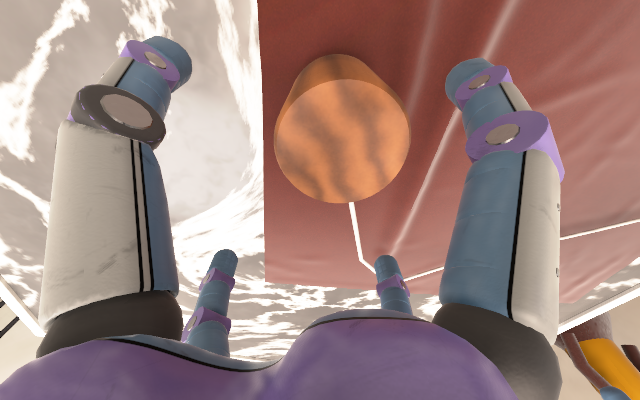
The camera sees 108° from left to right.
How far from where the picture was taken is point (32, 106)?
0.249 meters

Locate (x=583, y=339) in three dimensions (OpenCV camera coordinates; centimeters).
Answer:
(129.1, 68.3, 114.6)

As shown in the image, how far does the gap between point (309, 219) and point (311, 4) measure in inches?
9.48

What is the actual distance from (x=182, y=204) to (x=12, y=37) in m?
0.211

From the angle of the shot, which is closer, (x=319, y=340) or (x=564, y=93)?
(x=319, y=340)

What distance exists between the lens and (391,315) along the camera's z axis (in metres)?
0.036

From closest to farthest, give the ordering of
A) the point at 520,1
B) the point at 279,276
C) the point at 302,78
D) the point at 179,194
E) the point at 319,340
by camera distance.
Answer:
the point at 319,340 < the point at 302,78 < the point at 520,1 < the point at 179,194 < the point at 279,276

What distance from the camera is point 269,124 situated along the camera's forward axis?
10.10 inches

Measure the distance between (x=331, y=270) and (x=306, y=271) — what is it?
1.75 inches

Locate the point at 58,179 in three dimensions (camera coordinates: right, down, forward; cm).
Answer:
(-6.2, -0.5, 5.6)

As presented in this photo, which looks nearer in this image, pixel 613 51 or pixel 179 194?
pixel 613 51

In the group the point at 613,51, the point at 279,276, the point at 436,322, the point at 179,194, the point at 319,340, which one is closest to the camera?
the point at 319,340

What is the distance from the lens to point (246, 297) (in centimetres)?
47.0

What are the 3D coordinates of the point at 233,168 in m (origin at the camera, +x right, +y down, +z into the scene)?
(-0.108, -0.039, 0.292)

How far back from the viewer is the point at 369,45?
213mm

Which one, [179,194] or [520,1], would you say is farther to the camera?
[179,194]

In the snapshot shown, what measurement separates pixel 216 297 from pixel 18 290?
612mm

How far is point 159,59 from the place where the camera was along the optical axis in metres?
0.098

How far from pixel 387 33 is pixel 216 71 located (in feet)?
0.535

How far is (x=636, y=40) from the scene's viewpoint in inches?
8.21

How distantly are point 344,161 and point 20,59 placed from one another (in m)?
0.326

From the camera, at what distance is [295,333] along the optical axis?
0.563 m

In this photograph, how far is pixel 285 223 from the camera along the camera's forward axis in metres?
0.346
